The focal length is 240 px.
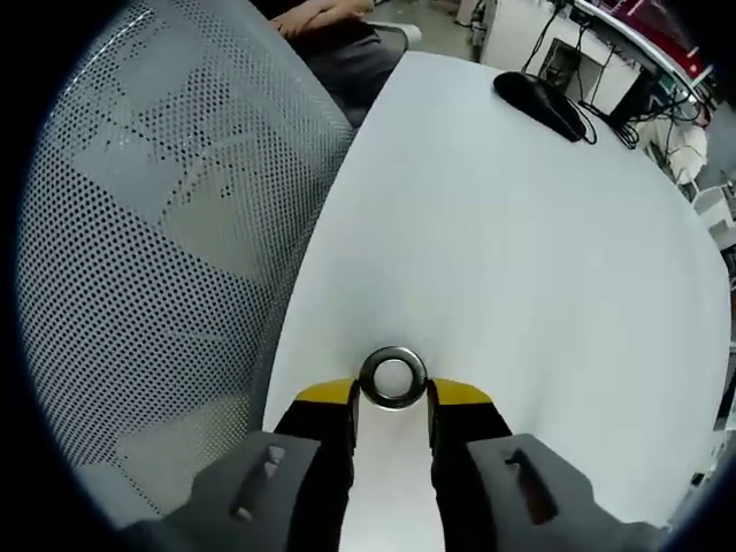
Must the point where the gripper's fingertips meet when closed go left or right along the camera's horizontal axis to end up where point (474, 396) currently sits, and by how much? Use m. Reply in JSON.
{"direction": "right", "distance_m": 0.026}

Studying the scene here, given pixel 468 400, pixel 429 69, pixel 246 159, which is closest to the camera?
pixel 468 400

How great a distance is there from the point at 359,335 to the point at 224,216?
10.9 centimetres

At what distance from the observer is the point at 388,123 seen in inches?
6.95

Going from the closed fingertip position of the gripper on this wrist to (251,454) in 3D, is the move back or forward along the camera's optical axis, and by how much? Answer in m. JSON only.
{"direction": "back", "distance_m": 0.083}

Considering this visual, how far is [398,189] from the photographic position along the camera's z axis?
6.21 inches

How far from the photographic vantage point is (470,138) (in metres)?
0.170

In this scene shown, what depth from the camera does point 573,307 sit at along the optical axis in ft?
0.432

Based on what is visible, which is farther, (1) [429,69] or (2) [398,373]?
(1) [429,69]

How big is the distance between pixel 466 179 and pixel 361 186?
75mm

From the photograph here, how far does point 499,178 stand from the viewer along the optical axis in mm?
159

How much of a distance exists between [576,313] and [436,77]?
0.267m

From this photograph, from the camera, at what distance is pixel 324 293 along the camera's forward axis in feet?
0.461

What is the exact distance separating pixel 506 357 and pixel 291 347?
0.424 ft

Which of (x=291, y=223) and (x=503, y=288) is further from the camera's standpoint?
(x=291, y=223)

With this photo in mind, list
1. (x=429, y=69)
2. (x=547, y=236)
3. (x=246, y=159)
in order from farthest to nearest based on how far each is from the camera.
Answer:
1. (x=429, y=69)
2. (x=547, y=236)
3. (x=246, y=159)

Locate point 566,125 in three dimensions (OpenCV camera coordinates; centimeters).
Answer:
(18.7, -15.2, 15.9)

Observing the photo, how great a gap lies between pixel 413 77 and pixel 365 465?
1.128ft

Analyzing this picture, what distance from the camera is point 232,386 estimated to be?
0.459 ft

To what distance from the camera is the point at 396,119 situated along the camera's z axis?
0.584 ft

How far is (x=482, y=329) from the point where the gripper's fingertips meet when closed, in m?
0.052

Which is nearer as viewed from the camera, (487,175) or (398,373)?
(398,373)

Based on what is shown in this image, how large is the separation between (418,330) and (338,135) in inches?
6.38

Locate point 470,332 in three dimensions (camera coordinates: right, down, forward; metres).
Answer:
(0.051, 0.034, 0.132)

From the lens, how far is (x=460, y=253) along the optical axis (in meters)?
0.144

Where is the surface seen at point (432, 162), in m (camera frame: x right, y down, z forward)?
(0.037, -0.082, 0.163)

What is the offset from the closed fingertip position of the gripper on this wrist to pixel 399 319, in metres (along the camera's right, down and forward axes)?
(-0.002, -0.030, 0.008)
